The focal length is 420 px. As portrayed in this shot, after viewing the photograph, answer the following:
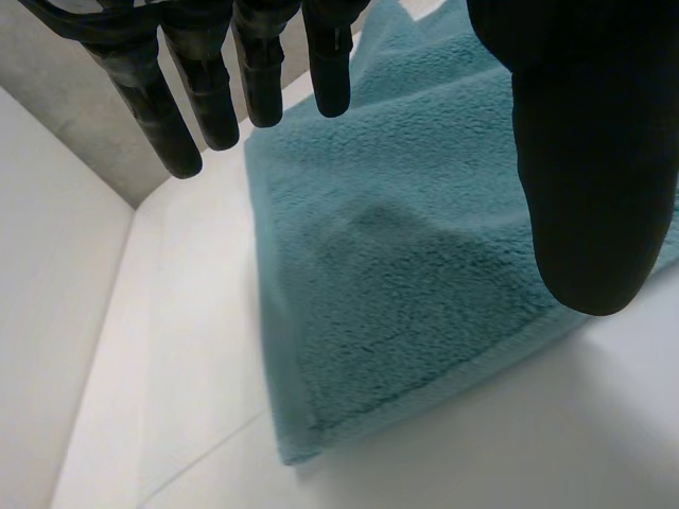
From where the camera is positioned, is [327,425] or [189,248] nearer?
[327,425]

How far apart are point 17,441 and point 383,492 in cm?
22.9

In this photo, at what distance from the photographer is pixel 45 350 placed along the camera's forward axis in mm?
297

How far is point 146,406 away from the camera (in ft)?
0.78

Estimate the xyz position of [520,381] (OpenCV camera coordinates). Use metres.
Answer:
(0.054, 0.037, 0.125)

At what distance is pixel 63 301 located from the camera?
0.35 metres

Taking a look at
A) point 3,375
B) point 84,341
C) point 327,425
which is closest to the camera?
point 327,425

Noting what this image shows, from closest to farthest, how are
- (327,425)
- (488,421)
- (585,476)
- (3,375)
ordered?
(585,476) < (488,421) < (327,425) < (3,375)

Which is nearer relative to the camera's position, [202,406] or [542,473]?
[542,473]

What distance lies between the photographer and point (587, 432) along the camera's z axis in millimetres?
107

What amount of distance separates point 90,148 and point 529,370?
25.58 inches

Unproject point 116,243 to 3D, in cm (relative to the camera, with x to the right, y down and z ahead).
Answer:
(-27.0, -1.8, 49.8)

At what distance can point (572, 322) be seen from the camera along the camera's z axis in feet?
0.41

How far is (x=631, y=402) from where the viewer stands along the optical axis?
0.11m

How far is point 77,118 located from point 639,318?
66.7 cm

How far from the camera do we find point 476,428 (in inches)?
4.88

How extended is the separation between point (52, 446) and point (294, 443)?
19.0cm

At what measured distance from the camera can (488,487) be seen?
113 mm

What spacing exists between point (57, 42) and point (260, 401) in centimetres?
57.8

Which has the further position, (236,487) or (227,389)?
(227,389)

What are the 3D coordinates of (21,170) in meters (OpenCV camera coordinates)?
(-0.332, -0.092, 0.430)

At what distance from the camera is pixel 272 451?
6.44 inches

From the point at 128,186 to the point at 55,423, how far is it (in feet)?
1.45
